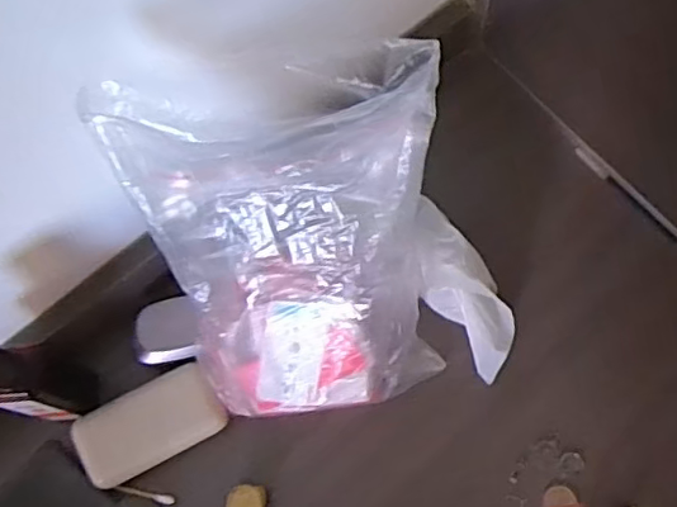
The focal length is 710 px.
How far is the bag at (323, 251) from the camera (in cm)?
43.3
